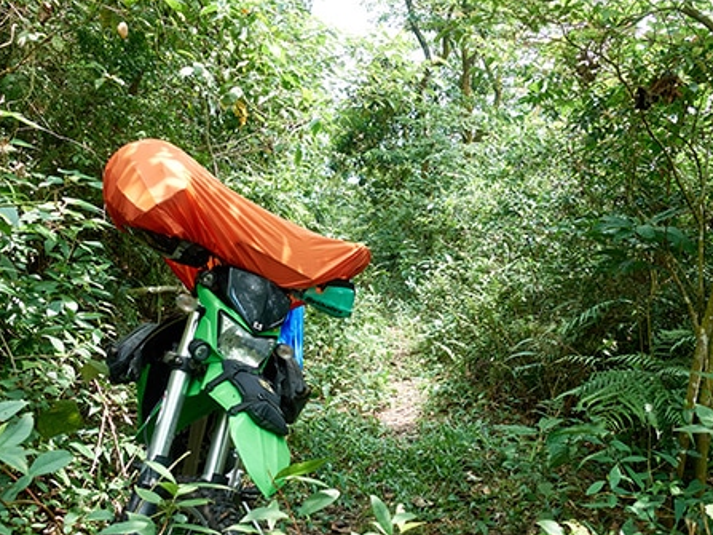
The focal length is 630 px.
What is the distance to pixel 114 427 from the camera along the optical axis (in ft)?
10.1

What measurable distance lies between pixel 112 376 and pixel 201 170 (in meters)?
0.83

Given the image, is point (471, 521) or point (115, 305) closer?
point (471, 521)

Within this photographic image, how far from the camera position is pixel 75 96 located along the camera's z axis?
159 inches

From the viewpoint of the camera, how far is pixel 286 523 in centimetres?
304

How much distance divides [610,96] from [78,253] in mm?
3017

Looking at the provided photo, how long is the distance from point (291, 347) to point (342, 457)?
1810 mm

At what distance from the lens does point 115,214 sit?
216cm

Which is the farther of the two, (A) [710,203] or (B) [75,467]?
(A) [710,203]

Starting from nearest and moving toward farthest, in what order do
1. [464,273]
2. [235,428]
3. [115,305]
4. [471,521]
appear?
[235,428] → [471,521] → [115,305] → [464,273]

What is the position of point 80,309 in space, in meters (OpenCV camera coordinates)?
(-1.53, 0.23, 3.49)

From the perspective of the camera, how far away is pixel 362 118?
1163 cm

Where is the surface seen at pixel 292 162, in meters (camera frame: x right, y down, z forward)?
(-0.51, -0.85, 5.10)

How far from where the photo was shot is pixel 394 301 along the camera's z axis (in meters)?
8.48

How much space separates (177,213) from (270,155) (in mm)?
2948

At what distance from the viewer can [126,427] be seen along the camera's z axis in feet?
10.9

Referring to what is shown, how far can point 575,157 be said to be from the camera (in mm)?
5179

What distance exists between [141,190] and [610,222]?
228 centimetres

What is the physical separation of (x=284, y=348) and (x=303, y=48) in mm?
3971

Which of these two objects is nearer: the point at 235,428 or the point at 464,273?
the point at 235,428

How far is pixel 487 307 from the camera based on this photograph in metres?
5.51

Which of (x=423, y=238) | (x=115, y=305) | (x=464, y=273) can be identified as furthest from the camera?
(x=423, y=238)

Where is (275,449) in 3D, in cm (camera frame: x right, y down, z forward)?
(-27, 60, 206)
